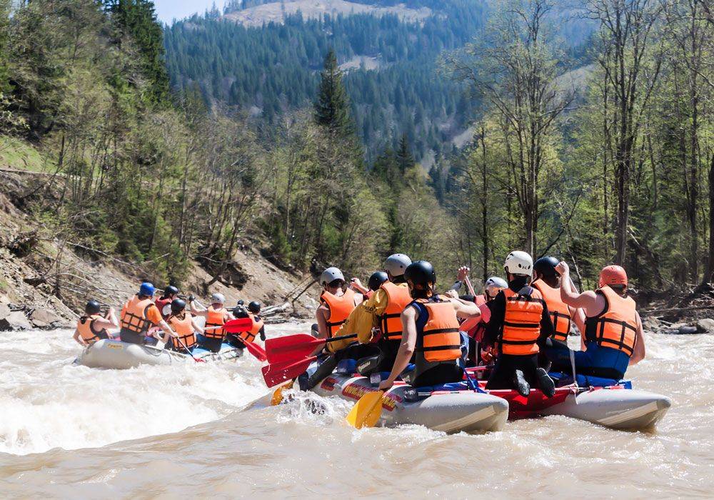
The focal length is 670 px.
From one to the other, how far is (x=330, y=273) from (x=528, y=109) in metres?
18.7

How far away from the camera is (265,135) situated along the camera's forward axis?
46.4 m

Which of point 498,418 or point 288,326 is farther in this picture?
point 288,326

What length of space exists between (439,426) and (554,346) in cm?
212

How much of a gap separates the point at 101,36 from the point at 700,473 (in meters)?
42.6

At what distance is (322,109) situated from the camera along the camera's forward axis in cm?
5881

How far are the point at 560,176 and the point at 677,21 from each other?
8.85 metres

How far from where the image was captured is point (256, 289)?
3791 centimetres

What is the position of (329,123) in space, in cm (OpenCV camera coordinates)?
(-237, -1088, 5803)

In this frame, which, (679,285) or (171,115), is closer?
(679,285)

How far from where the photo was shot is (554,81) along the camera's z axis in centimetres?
2528

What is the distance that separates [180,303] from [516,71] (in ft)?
55.9

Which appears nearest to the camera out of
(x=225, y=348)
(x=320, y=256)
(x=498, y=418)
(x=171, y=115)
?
(x=498, y=418)

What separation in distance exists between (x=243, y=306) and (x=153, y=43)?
43.1m

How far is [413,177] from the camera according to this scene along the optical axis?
79062 mm

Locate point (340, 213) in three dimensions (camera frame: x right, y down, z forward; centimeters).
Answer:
(-115, -262, 4797)

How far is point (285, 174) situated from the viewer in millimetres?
44000

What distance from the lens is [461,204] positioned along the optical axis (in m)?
40.4

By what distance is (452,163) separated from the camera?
116 feet

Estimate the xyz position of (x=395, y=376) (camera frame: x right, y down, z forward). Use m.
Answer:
(0.37, 1.21, 6.45)

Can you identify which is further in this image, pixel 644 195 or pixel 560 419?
pixel 644 195

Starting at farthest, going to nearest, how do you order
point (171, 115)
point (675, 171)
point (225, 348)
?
1. point (171, 115)
2. point (675, 171)
3. point (225, 348)

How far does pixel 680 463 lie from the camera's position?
219 inches
